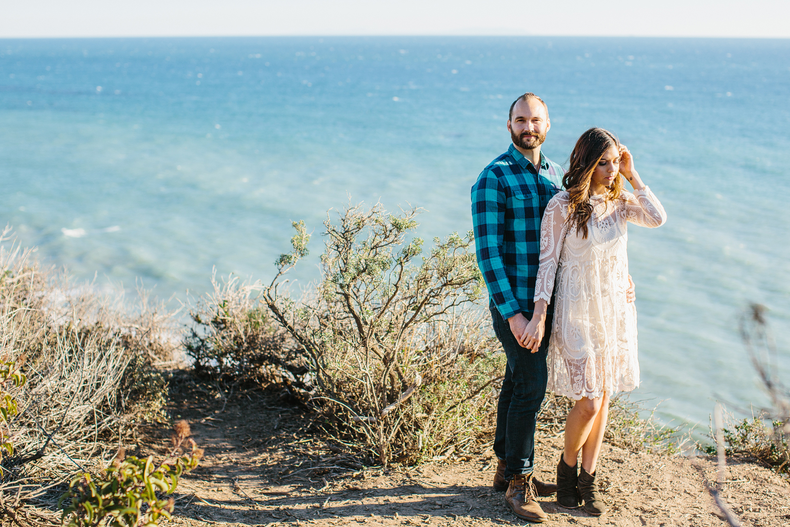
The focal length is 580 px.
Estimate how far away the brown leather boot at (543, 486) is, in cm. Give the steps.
Edges: (532, 480), (557, 489)
Actual span ≈ 14.4 cm
Span in pixels = √((557 − 532)² + (489 − 480)²) = 27 px
Distance = focal length × actual span / span in pixels = 580 × 14.4 / 27 = 309.3 cm
